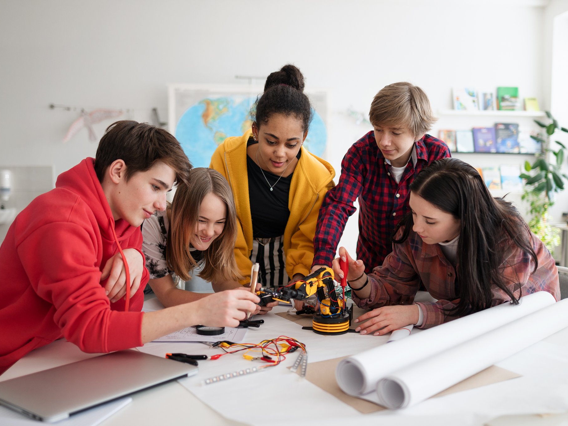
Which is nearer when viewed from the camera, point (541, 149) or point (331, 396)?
point (331, 396)

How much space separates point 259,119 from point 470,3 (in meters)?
3.82

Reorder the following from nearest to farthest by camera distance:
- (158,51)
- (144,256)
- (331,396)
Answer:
(331,396)
(144,256)
(158,51)

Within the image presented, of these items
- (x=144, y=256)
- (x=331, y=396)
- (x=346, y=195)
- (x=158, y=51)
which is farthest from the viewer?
(x=158, y=51)

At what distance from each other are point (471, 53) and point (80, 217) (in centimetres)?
462

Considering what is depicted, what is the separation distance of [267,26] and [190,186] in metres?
3.24

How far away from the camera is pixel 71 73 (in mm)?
4092

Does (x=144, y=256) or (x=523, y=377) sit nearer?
(x=523, y=377)

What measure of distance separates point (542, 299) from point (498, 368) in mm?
469

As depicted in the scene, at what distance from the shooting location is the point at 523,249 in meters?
1.29

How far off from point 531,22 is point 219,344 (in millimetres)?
5121

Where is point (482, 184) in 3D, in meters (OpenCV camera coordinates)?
(0.63, -0.09, 1.32)

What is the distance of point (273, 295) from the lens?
3.94 ft

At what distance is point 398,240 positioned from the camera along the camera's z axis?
1.54 m

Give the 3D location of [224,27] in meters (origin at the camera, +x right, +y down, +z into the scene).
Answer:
(-0.60, -1.88, 4.21)

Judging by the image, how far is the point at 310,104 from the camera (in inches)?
73.9

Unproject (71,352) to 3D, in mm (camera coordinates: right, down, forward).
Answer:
(-559, 367, 1096)

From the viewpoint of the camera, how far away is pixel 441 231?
4.35ft

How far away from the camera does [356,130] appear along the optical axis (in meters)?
4.39

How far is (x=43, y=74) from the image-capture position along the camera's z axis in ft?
13.4

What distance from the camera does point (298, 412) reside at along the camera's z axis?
0.78 metres

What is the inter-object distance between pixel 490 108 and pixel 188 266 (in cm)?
415

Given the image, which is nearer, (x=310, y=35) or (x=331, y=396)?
(x=331, y=396)
